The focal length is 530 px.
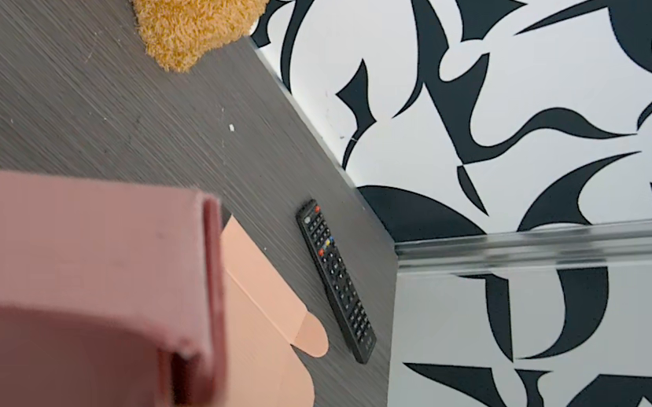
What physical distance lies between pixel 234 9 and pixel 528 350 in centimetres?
56.9

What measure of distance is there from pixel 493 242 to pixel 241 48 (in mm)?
474

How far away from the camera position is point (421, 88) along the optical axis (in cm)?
66.2

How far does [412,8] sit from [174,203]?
1.803 feet

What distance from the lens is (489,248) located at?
0.850 metres

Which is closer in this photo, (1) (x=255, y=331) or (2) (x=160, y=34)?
(2) (x=160, y=34)

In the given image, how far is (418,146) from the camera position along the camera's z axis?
2.416 ft

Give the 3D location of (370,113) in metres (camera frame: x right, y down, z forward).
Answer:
(0.049, -0.107, 0.698)

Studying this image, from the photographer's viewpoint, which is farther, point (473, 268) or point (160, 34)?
point (473, 268)

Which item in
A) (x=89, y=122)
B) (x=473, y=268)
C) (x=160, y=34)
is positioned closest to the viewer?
(x=89, y=122)

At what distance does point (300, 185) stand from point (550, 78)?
28.0 centimetres

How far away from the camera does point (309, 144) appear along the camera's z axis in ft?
2.146

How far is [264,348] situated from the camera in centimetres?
51.1

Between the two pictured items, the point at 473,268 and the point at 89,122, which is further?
the point at 473,268

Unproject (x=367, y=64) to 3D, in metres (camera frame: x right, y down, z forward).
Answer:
(0.043, -0.152, 0.637)

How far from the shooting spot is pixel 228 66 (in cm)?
52.5

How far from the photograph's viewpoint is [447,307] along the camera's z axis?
2.799 feet

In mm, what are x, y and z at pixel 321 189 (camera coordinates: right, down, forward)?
(-12, -16, 665)

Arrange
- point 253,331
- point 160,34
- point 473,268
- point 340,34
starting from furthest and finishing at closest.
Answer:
point 473,268 → point 340,34 → point 253,331 → point 160,34

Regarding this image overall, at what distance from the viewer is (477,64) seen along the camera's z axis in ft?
2.068

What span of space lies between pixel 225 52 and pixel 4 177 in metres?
0.481

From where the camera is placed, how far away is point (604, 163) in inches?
28.36

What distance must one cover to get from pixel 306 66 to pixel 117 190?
0.593m
